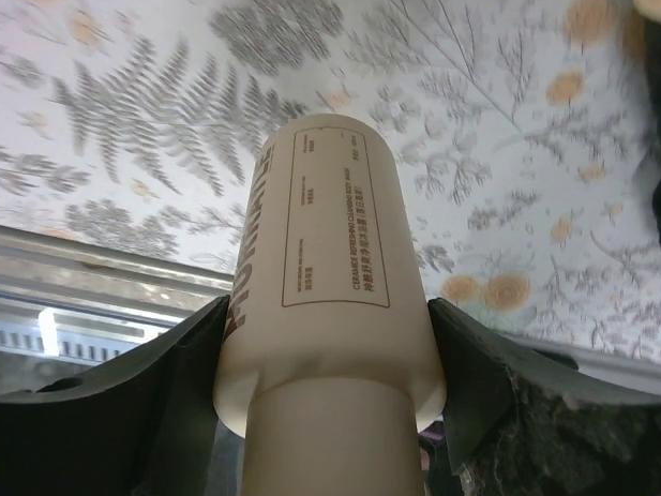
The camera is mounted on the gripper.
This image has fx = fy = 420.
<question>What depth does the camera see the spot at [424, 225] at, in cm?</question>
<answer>Maybe 31 cm.</answer>
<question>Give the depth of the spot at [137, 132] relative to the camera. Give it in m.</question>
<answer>Maybe 0.28 m.</answer>
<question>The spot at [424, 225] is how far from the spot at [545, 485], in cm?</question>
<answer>About 26 cm, straight-line.</answer>
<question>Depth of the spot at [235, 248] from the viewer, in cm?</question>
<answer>Close to 32 cm.</answer>
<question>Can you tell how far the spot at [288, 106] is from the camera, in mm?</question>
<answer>The camera is 268 mm from the spot at [288, 106].</answer>
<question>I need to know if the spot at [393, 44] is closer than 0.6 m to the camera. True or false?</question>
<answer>True</answer>
